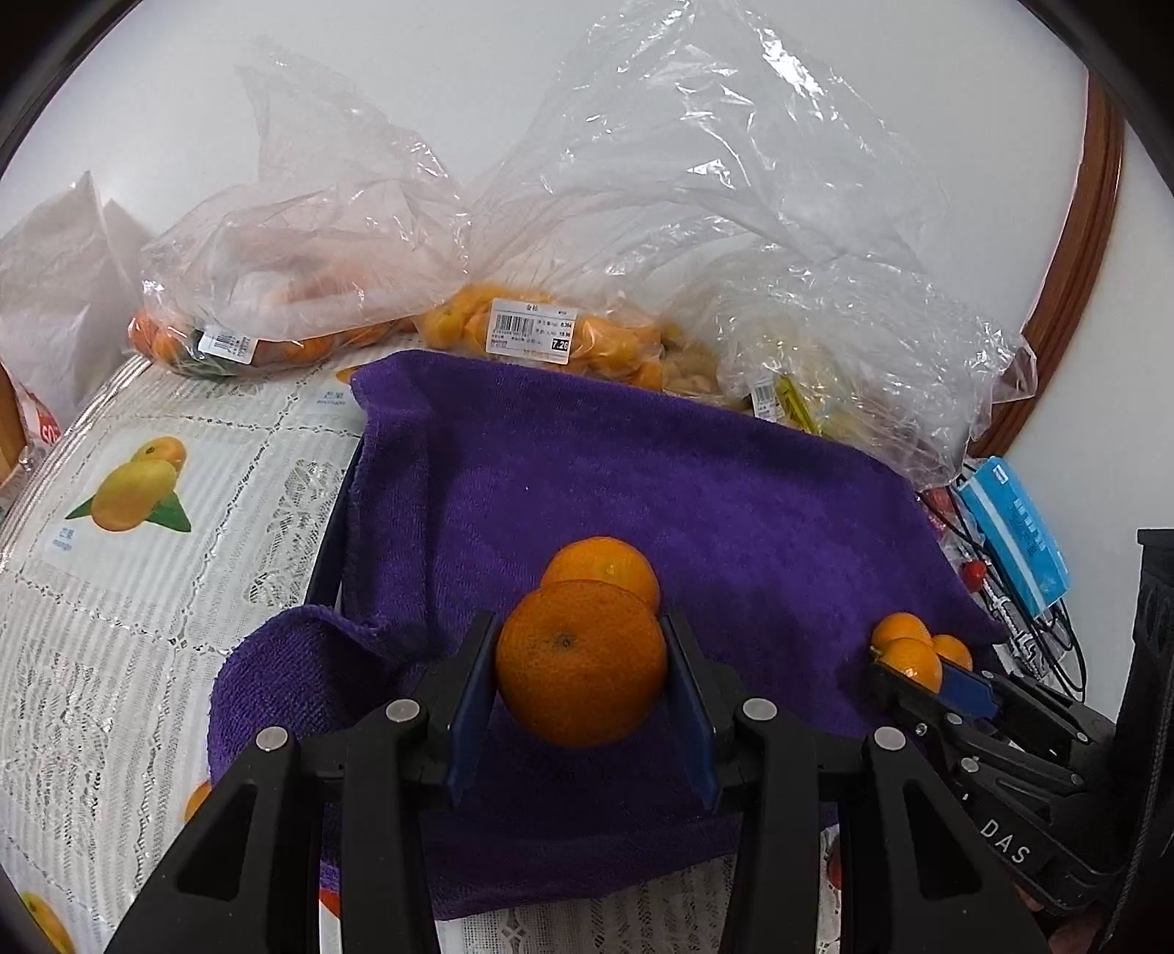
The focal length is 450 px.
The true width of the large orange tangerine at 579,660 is 4.0 cm.
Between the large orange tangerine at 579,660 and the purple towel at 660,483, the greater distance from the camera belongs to the purple towel.
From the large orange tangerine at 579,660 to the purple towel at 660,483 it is 15.4 cm.
